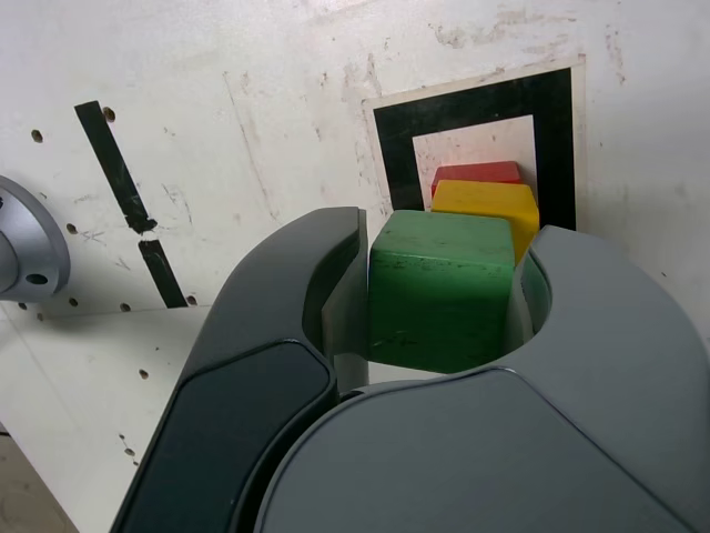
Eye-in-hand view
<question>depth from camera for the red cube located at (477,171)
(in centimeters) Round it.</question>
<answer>About 22 cm from the camera.</answer>
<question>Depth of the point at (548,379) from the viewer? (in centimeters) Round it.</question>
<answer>Approximately 6 cm.</answer>
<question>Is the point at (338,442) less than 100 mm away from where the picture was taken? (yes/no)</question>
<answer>yes</answer>
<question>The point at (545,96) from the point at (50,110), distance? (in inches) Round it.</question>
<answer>Estimated: 12 in.</answer>
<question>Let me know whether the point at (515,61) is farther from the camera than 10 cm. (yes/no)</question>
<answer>yes</answer>
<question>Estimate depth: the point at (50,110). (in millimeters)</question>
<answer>It's 286 mm away.</answer>
